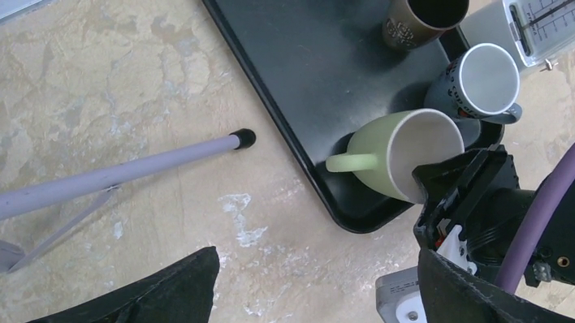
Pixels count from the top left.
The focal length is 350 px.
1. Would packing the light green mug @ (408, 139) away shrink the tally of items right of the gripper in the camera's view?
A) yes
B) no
A)
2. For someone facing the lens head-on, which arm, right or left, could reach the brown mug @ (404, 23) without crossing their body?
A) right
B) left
B)
